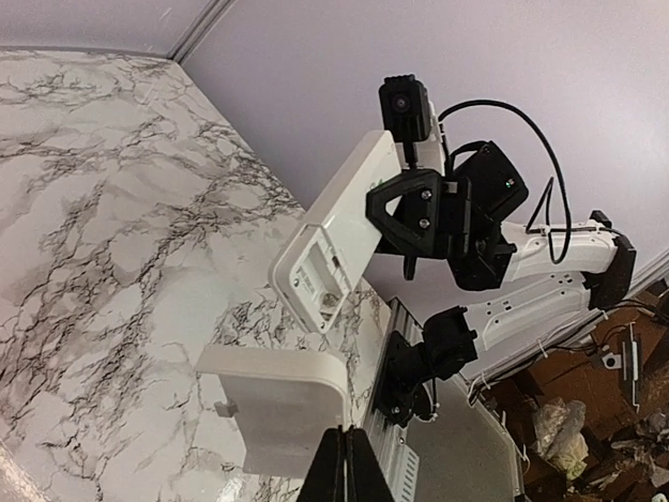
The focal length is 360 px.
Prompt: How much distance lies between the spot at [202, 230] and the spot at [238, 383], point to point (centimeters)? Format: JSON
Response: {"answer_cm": 38.6}

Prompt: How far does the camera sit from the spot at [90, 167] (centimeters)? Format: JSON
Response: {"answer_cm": 34.1}

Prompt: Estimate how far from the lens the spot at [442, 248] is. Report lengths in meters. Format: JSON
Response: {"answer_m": 0.263}

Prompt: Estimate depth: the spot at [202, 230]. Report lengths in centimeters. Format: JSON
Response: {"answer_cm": 43.6}

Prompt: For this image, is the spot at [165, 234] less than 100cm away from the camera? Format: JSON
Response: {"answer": true}

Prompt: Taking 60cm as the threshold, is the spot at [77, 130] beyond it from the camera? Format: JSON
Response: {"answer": false}

